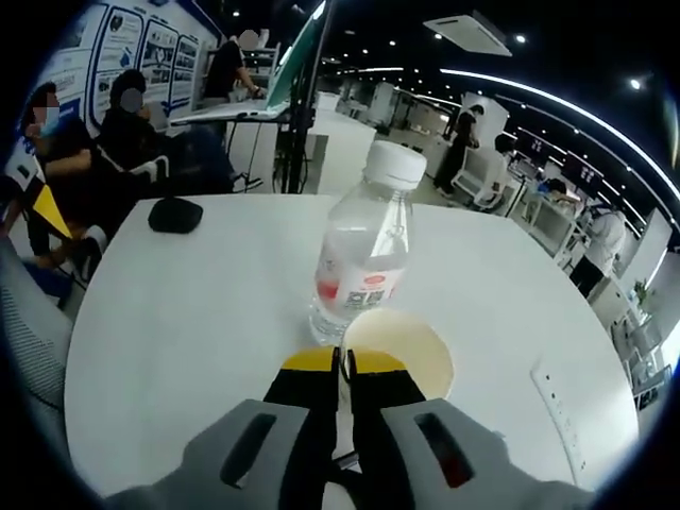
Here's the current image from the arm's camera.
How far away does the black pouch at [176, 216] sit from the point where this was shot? 266 millimeters.
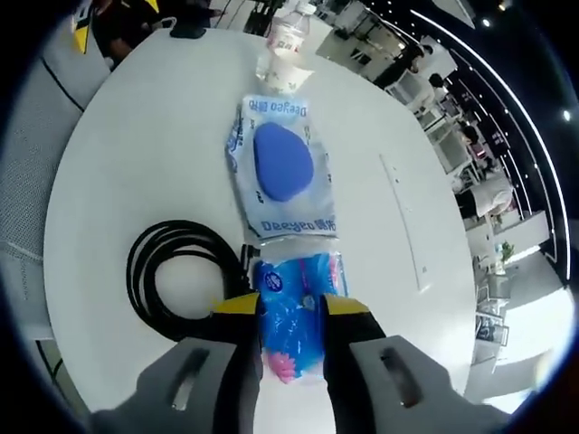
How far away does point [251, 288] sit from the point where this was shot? 166 millimeters.
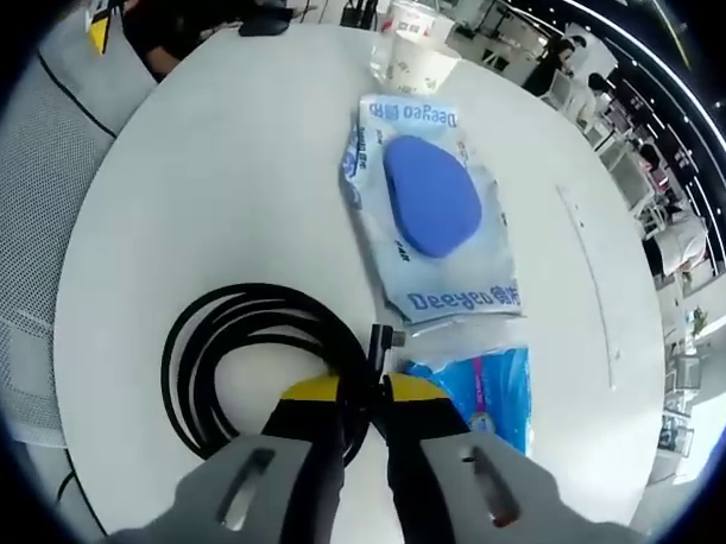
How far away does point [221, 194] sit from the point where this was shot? 148 millimeters.
